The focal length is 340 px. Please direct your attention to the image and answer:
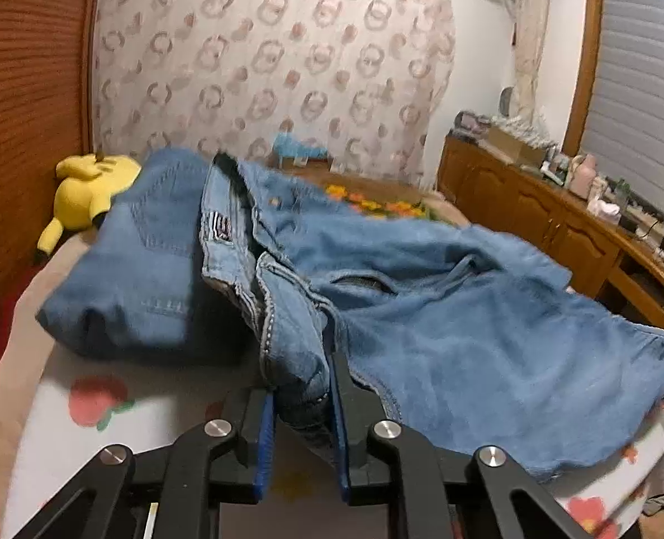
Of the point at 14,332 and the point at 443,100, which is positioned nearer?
the point at 14,332

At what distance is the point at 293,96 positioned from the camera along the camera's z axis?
182.7cm

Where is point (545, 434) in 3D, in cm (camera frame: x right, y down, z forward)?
(17.8, 13.1, 22.0)

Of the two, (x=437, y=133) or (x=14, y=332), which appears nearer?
(x=14, y=332)

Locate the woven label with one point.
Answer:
[221,227]

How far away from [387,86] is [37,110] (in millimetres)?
1854

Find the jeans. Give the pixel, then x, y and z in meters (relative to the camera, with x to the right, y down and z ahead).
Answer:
(424,307), at (0.091, 0.036, 0.329)

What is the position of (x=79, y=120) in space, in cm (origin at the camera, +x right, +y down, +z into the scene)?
(-80.0, -49.6, 82.2)

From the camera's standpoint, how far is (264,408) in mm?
81

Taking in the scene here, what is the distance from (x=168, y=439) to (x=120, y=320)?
82 mm

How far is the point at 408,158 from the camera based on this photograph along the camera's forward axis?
2.161 metres

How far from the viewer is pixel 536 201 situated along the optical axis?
1.449 metres

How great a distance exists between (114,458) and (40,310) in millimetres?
197

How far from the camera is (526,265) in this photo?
42.7cm

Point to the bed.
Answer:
[145, 441]

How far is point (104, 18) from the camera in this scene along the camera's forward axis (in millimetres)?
1276

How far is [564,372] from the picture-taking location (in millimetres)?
282

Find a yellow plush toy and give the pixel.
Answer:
(89, 187)

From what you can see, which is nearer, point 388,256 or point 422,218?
point 388,256

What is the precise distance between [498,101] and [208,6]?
6.490ft

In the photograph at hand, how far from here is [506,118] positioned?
6.141 ft
